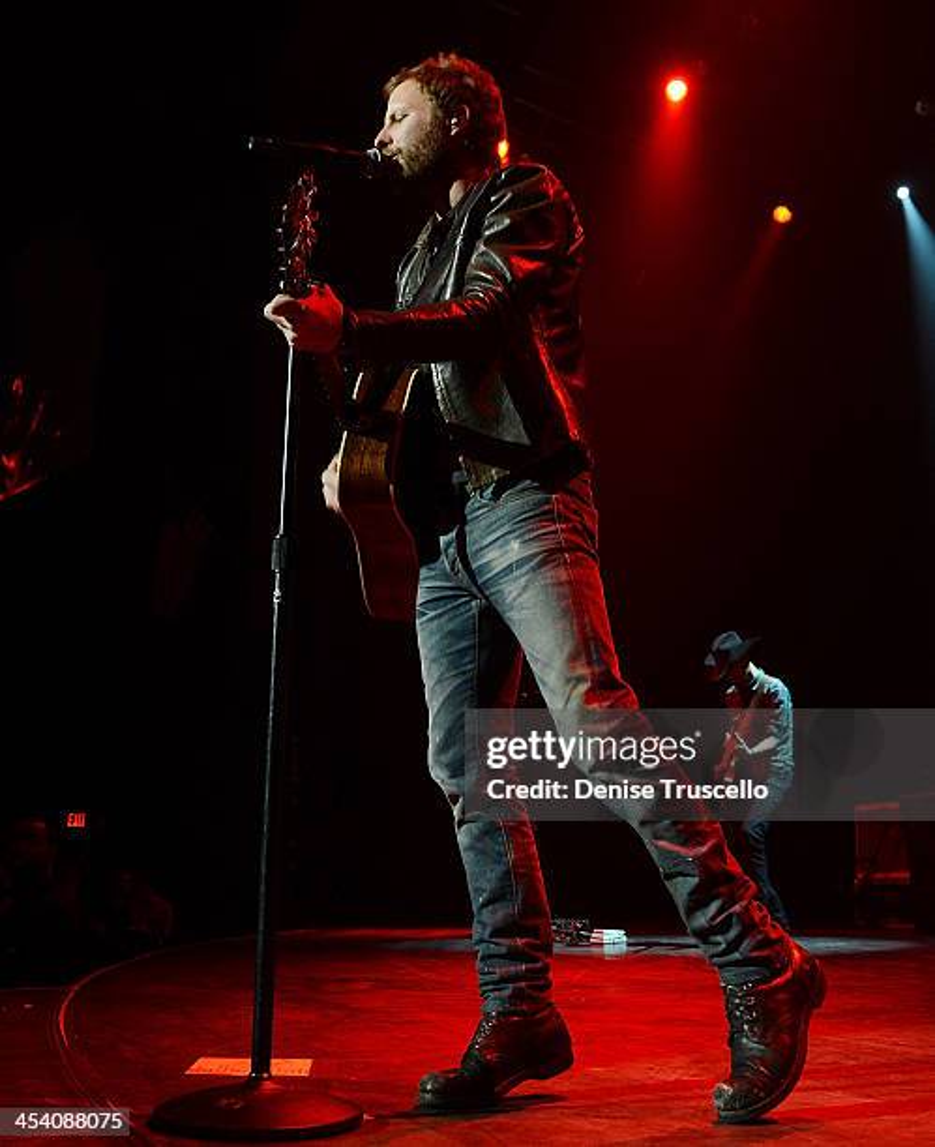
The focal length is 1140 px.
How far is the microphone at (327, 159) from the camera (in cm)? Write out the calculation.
Edges: (245, 148), (391, 165)
Physical size across the line of sight ~ 26.5 cm
Size in pixels = sqrt((391 - 245)**2 + (165 - 148)**2) = 147 px
Distance from the camera = focal length * physical size / size in pixels = 1140 * 26.5 / 147 = 205.5 cm
